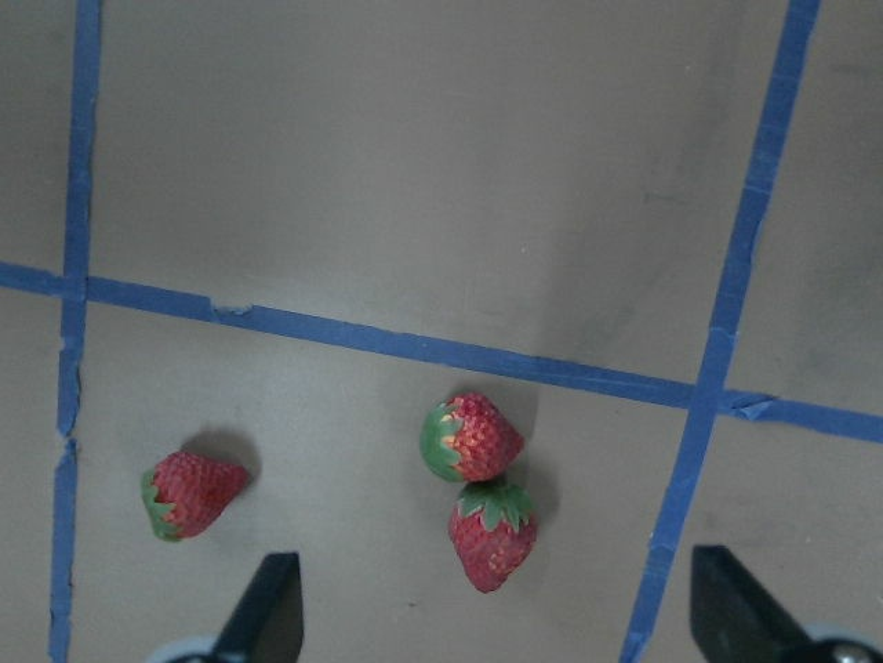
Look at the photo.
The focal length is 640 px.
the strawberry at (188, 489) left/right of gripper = left
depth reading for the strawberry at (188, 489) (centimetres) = 23.3
